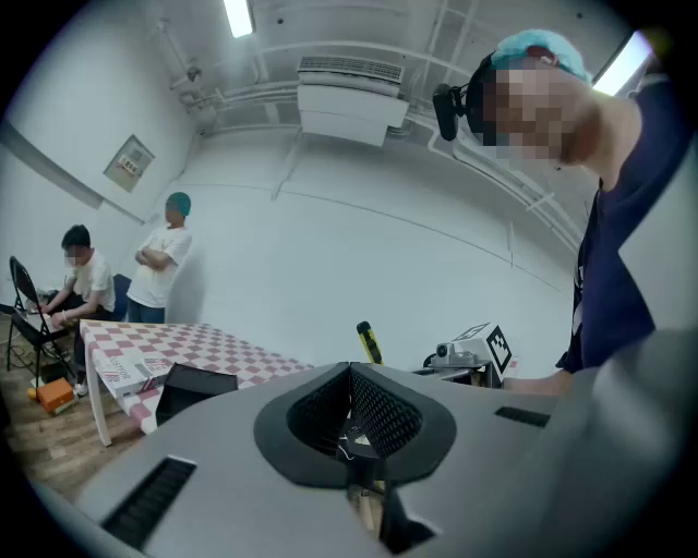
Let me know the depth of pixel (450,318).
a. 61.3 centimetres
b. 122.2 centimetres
b
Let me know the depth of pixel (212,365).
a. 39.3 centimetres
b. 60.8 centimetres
b
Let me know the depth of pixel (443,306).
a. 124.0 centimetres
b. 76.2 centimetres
a
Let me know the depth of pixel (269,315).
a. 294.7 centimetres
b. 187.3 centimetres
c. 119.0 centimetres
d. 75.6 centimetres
c
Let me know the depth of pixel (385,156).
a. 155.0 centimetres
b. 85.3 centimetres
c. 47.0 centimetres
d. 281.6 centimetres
a
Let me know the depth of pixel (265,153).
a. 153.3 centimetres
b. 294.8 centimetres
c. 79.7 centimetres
a
